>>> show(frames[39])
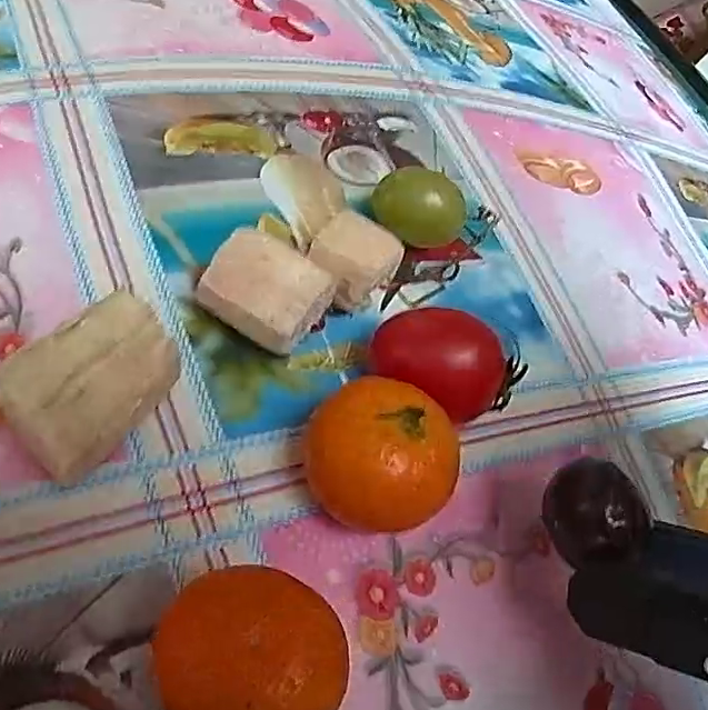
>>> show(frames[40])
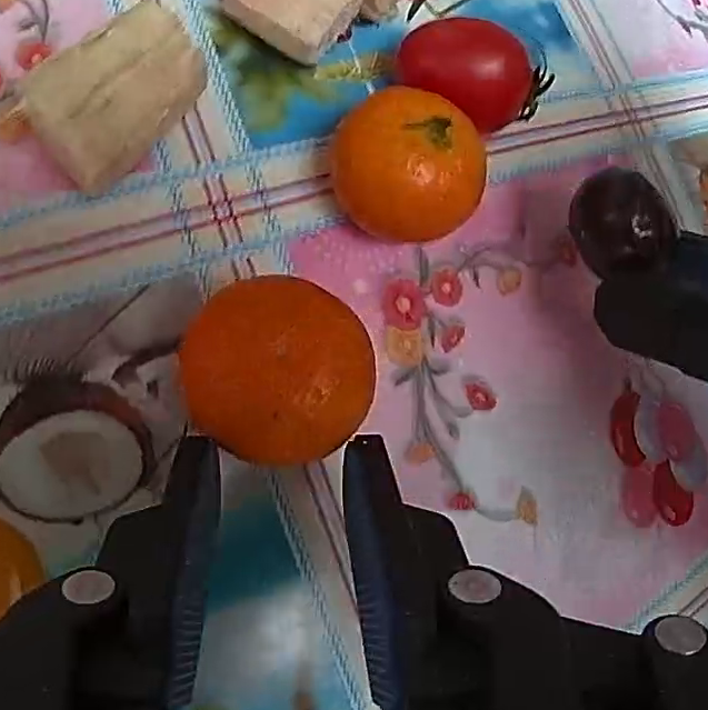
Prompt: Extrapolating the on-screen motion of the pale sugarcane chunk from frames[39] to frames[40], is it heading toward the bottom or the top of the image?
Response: the top

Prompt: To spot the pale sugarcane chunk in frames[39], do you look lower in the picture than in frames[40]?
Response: yes

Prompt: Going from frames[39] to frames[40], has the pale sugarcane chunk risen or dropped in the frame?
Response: risen

